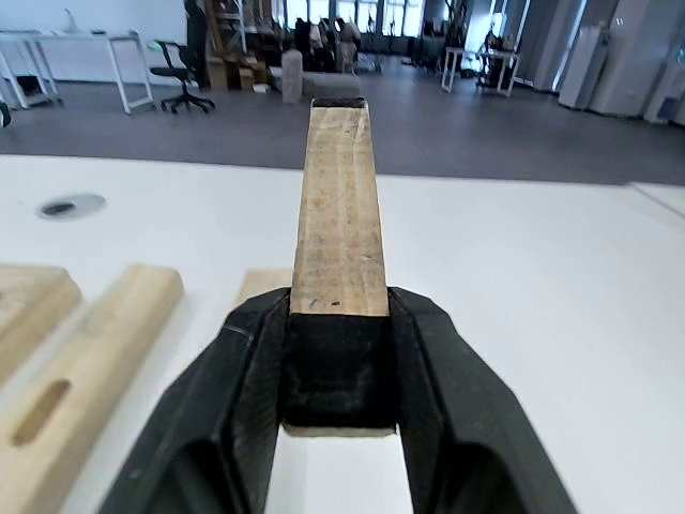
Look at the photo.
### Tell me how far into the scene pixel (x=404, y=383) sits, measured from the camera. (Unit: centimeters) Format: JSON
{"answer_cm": 7.4}

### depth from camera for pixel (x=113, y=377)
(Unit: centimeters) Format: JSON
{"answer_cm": 15.5}

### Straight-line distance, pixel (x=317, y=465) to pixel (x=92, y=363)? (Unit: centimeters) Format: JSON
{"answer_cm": 11.6}

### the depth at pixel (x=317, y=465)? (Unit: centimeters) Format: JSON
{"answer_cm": 14.1}

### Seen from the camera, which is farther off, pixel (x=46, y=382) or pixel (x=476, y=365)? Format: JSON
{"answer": "pixel (x=46, y=382)"}

